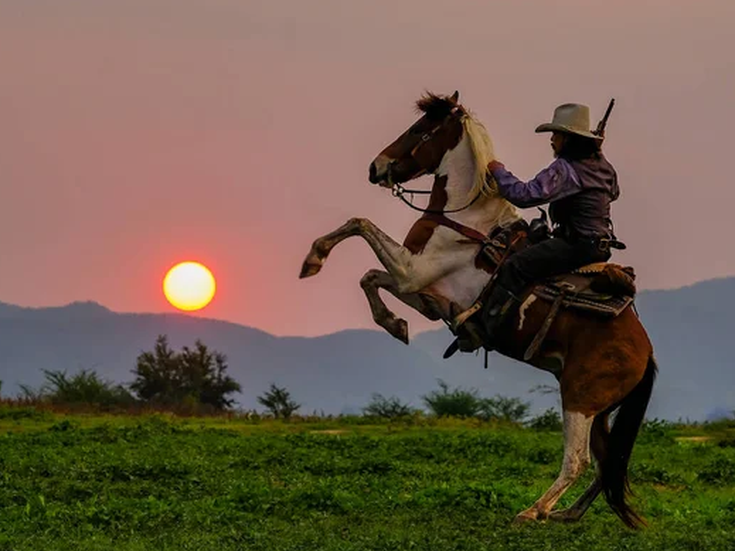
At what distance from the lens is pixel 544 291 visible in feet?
48.7

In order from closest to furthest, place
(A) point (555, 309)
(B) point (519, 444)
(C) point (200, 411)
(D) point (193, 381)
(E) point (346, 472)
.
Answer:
(A) point (555, 309) → (E) point (346, 472) → (B) point (519, 444) → (C) point (200, 411) → (D) point (193, 381)

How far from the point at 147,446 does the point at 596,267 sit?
958 centimetres

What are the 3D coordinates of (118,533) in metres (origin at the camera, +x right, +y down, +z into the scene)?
(-2.18, 2.25, 14.17)

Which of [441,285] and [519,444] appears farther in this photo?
[519,444]

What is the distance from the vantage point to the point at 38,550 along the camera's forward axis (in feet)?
41.8

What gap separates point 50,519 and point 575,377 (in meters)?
4.99

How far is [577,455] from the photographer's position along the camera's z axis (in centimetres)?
1454

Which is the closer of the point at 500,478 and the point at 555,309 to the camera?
the point at 555,309

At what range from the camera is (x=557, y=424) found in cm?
3324

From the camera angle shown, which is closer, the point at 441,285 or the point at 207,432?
the point at 441,285

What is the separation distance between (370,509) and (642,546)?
3548 millimetres

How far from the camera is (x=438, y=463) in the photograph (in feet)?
71.9

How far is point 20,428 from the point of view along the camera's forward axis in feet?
92.6

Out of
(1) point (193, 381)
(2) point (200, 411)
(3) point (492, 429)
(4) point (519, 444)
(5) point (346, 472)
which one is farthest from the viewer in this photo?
(1) point (193, 381)

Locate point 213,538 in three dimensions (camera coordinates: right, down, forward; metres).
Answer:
(-1.28, 2.19, 13.48)

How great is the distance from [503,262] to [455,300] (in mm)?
662

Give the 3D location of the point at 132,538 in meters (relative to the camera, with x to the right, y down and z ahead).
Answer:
(-1.99, 2.23, 13.75)

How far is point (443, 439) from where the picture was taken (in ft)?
79.7

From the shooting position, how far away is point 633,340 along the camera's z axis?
1487 cm

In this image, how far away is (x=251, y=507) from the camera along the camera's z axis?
625 inches

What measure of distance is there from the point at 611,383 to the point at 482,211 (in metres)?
2.11

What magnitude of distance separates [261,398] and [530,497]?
28433mm
